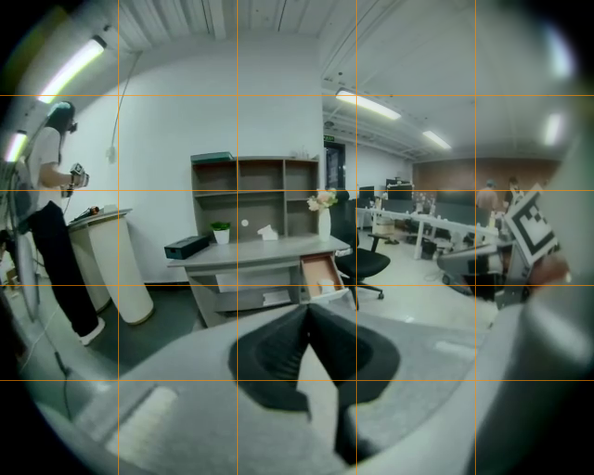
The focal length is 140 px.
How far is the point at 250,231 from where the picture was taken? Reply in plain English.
The camera is separated from the point at 250,231 by 103.7 centimetres.
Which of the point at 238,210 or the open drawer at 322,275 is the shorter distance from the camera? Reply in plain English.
Checking the point at 238,210 against the open drawer at 322,275, the one with less depth is the open drawer at 322,275.
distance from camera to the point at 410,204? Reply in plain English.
Seen from the camera, the point at 410,204 lies at a depth of 203.2 centimetres.
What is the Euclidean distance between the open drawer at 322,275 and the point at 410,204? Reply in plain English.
The 3D distance between the open drawer at 322,275 and the point at 410,204 comes to 227.2 centimetres.
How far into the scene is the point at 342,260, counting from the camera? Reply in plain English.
In camera coordinates, the point at 342,260 has a depth of 123.2 centimetres.
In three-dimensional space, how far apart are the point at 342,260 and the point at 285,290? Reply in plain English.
The 3D distance between the point at 342,260 and the point at 285,290 comes to 56.5 centimetres.
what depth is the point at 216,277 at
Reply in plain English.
In this image, the depth of the point at 216,277 is roughly 99.7 centimetres.
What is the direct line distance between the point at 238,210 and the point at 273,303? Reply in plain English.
distance from the point at 238,210 to the point at 273,303 is roughly 72.6 centimetres
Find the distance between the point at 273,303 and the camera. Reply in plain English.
The distance between the lens and the point at 273,303 is 93.8 centimetres.
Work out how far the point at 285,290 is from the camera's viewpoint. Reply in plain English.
The z-distance from the camera to the point at 285,290 is 105.0 centimetres.
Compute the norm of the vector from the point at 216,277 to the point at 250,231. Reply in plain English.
In the real scene, the point at 216,277 and the point at 250,231 are separated by 47.2 centimetres, point to point.
